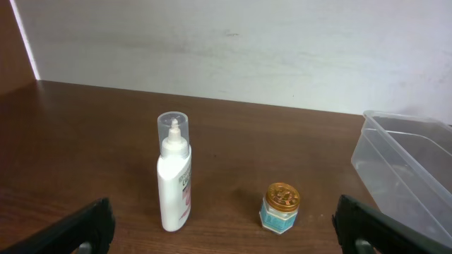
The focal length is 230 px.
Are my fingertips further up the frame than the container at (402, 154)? no
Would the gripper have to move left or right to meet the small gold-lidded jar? right
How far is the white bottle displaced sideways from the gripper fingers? 5.1 cm to the left
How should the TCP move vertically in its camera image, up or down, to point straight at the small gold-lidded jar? down
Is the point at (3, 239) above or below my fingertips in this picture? below
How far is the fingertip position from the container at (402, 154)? 30.4 cm
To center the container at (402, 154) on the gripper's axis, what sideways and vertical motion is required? 22.9 cm to the right, 9.0 cm down
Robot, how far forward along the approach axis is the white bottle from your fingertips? 11.8 cm
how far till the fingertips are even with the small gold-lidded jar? 12.3 cm
